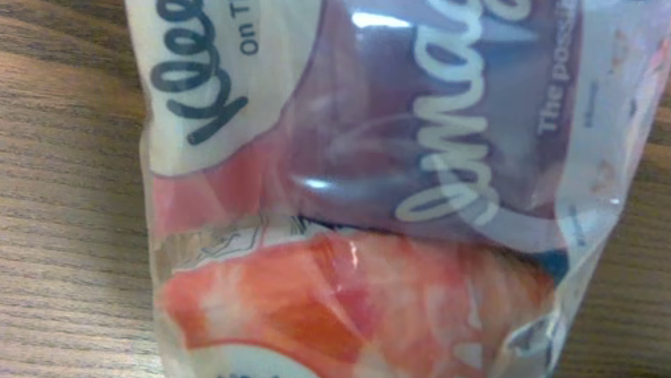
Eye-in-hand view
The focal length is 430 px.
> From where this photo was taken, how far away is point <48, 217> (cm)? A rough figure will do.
Point <48, 217> appears at a camera distance of 11cm.
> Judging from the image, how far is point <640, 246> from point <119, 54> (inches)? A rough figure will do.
Straight-line distance, point <640, 246> to point <119, 54>: 6in.
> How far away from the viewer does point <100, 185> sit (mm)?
Along the camera's viewing axis, point <100, 185> is 112mm out.
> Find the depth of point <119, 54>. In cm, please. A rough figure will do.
The camera sees point <119, 54> at a depth of 11cm.
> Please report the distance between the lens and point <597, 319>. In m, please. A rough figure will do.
The range from the camera to point <597, 319> is 0.13m.
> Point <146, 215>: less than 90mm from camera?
no
